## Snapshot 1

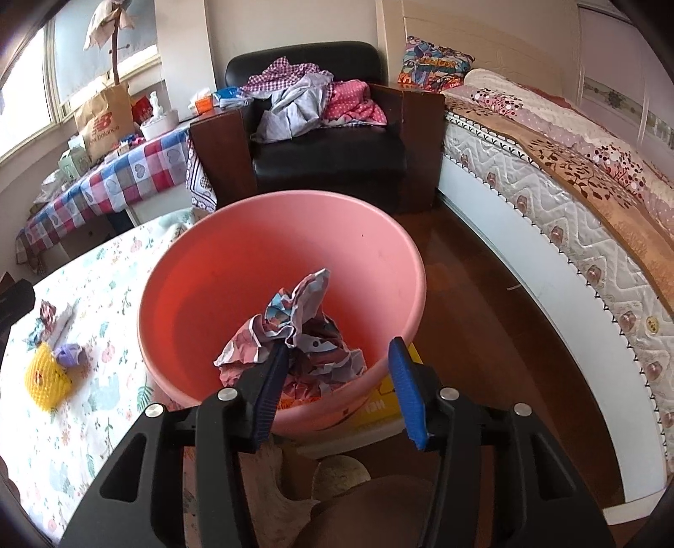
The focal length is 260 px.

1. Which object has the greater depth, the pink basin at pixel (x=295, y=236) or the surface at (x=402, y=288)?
the pink basin at pixel (x=295, y=236)
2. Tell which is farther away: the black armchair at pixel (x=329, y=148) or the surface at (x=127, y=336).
the black armchair at pixel (x=329, y=148)
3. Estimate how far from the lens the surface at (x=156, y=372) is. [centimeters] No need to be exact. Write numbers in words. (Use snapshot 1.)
twelve centimetres
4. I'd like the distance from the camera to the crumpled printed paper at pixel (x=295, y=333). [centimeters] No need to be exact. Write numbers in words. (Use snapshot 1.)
eleven centimetres
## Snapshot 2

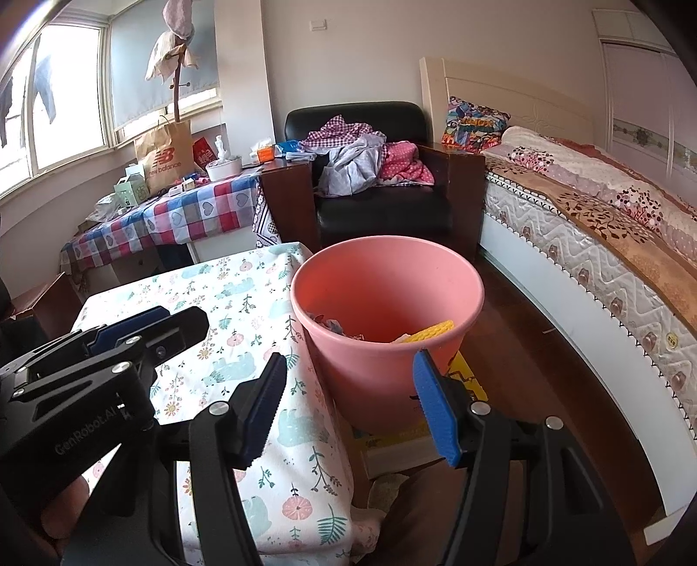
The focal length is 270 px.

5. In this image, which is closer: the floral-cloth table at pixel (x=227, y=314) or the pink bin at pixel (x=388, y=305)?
the floral-cloth table
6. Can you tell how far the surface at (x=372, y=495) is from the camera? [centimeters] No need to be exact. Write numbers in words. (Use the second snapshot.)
forty-six centimetres
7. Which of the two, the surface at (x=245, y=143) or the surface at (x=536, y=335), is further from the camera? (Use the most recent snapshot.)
the surface at (x=245, y=143)
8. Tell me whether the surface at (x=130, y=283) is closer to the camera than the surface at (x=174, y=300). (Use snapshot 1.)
no
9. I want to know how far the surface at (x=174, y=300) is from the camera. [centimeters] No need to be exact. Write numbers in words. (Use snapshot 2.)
thirty-nine centimetres
